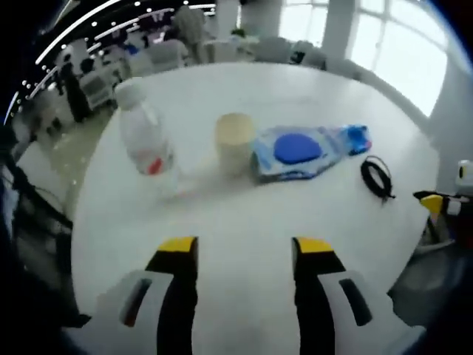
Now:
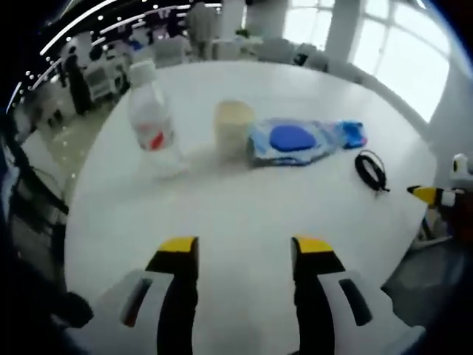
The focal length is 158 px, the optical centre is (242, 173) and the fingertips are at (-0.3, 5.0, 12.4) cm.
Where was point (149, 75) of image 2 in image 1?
[138, 96]
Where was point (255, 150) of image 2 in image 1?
[259, 165]
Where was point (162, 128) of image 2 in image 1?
[159, 153]
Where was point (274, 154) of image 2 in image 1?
[280, 169]
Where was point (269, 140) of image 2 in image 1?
[273, 153]
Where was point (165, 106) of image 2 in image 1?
[159, 126]
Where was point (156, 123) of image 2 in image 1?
[152, 149]
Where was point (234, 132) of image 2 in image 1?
[237, 151]
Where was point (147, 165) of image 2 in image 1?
[147, 187]
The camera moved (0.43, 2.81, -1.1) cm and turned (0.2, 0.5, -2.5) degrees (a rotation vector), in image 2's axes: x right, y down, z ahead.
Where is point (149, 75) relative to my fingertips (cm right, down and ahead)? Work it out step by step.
In image 1: (138, 96)
Lens distortion: too large to triangulate
Depth ≈ 12.3 cm
Right of the camera ≈ -10.1 cm
Down from the camera ≈ -10.6 cm
From the fingertips = (right, down, depth) - fingertips = (-10.1, -10.6, 12.3) - (-0.3, 5.0, 12.4) = (-9.8, -15.6, -0.1) cm
Would the fingertips close on that exact spot? no
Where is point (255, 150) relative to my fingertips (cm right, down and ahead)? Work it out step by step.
In image 1: (259, 165)
Lens distortion: small
Without the rotation = (259, 165) rotated by (-0.2, -0.5, 2.5) degrees = (258, 166)
Parallax in y = 166 - 150 = 16 px
Pixels from centre = 166 - 173 = -7 px
Depth = (focal length × move down - pixels from centre × move ahead) / parallax = (158 × 2.81 - (-7) × (-1.1)) / 16 = (443.98 - 7.7) / 16 = 436.28 / 16 = 27.3 cm
Right of the camera = (x - centre x) × depth / focal length = (255 - 242) × 27.3 / 158 = 2.2 cm
Down from the camera = (y - centre y) × depth / focal length = (150 - 173) × 27.3 / 158 = -4.0 cm
From the fingertips = (right, down, depth) - fingertips = (2.2, -4.0, 27.3) - (-0.3, 5.0, 12.4) = (2.5, -9.0, 14.9) cm
Would the fingertips close on that exact spot? no
